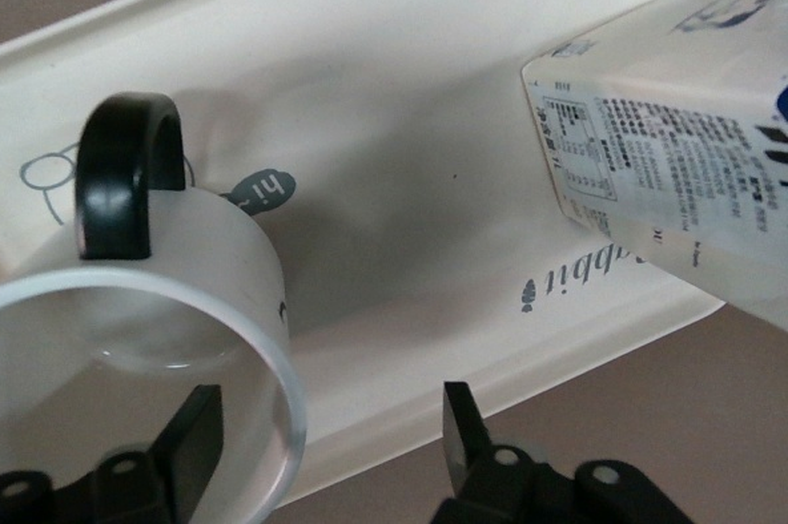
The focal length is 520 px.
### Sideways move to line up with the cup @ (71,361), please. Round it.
left: 10 centimetres

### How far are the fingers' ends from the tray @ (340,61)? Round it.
around 12 centimetres

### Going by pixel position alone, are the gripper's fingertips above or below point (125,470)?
above

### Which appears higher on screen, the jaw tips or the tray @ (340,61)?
the tray @ (340,61)

